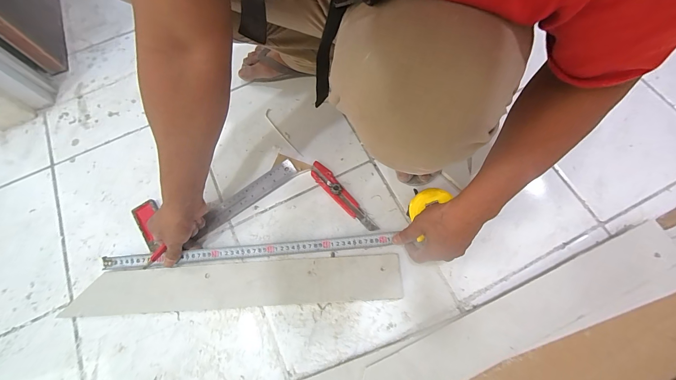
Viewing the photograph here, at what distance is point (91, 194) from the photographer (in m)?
0.559

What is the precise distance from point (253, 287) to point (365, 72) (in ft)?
1.351

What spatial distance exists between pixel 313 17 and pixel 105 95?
533mm

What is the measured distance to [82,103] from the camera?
0.633 m

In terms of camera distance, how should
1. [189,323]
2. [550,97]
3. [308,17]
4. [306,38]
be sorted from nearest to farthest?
[550,97], [308,17], [189,323], [306,38]

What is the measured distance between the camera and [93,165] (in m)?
0.583

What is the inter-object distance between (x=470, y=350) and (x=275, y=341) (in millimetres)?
297

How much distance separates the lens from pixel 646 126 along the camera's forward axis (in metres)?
0.557

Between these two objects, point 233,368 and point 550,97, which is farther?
point 233,368

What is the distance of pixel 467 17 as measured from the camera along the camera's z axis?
0.614 ft

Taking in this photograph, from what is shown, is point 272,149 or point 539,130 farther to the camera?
point 272,149

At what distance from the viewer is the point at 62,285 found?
50.2 cm

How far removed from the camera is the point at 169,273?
1.629 feet

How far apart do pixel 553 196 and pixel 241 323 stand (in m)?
0.594

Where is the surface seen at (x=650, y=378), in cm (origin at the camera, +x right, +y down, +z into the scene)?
(44.3, 26.8, 40.3)

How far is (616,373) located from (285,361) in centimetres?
49.1

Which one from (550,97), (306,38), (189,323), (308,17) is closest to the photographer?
(550,97)

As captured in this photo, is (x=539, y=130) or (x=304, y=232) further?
(x=304, y=232)

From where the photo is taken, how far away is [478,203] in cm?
38.0

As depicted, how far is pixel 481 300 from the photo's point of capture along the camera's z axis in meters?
0.467

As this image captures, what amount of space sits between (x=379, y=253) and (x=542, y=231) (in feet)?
0.952

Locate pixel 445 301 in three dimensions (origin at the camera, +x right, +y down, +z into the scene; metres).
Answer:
(0.177, 0.185, 0.469)

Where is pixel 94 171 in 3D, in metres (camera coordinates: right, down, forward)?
(-0.497, -0.037, 0.579)
